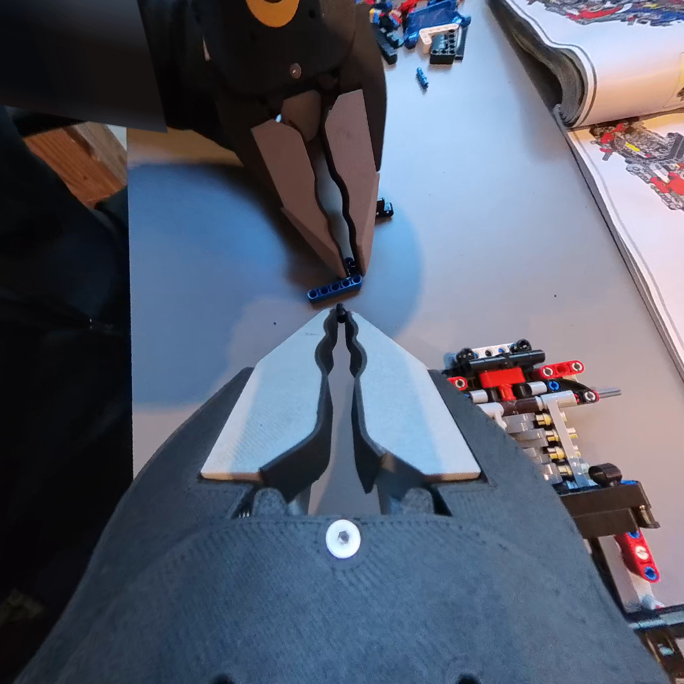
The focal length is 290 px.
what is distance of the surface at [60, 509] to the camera 219 mm.
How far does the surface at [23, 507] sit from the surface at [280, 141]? 293 mm.
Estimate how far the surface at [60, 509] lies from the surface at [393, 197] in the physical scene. 355 mm.
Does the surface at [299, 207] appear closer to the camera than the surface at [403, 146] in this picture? Yep.
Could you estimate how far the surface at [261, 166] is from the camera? 163 mm.
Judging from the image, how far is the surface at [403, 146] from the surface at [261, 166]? 149 mm.
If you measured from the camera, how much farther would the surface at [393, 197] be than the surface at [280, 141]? 73 mm.
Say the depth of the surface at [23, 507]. 197 mm.
